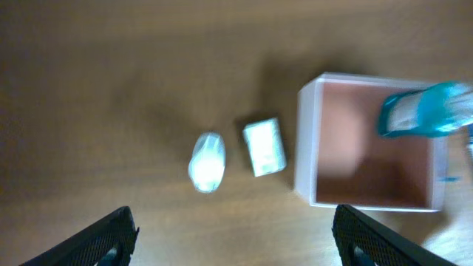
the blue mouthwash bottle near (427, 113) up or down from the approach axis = down
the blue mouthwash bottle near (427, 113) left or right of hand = right
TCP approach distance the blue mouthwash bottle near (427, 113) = 0.233 m
